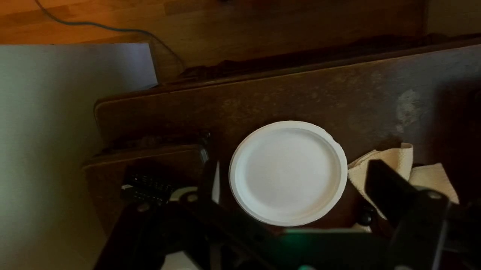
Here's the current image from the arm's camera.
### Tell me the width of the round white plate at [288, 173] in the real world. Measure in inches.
10.0 inches

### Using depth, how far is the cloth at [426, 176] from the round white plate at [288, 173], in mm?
295 millimeters

